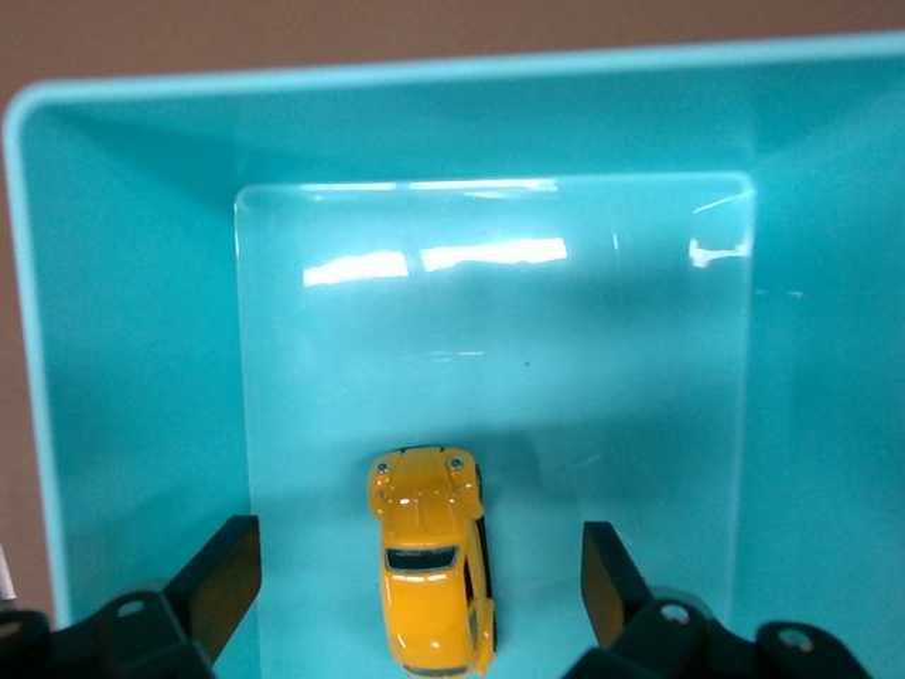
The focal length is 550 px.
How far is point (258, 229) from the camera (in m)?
0.250
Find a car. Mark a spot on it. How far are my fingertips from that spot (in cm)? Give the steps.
Where the fingertips would meet: at (422, 552), depth ≈ 16.4 cm
Car: at (430, 566), depth ≈ 22.0 cm
Ahead = object depth - fingertip depth = 22.0 - 16.4 = 5.6 cm
Right of the fingertips ≈ 0.0 cm
Down from the fingertips ≈ 2.7 cm
Total distance = √(ahead² + right² + down²) = √(5.6² + 0.0² + 2.7²) = 6.2 cm
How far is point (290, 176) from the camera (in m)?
0.229
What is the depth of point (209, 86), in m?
0.137
